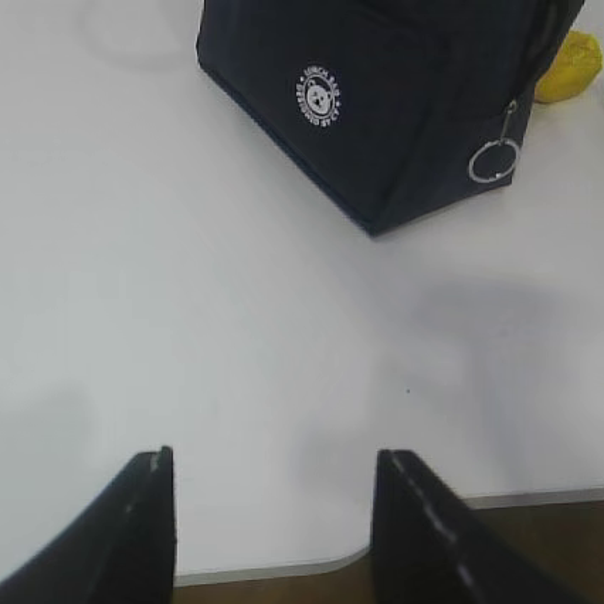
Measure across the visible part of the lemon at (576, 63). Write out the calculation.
True span ≈ 5.4 cm
Edges: (552, 102), (595, 35)
Span in pixels = √((595 − 552)² + (102 − 35)²) = 80 px
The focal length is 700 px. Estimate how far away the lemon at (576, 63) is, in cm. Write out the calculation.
Depth = focal length × true span ÷ span in pixels = 700 × 5.4 ÷ 80 = 47.3 cm
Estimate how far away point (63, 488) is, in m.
0.31
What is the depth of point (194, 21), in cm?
53.8
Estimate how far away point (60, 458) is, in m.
0.32
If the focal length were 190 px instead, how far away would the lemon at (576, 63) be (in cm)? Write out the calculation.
Depth = focal length × true span ÷ span in pixels = 190 × 5.4 ÷ 80 = 12.8 cm
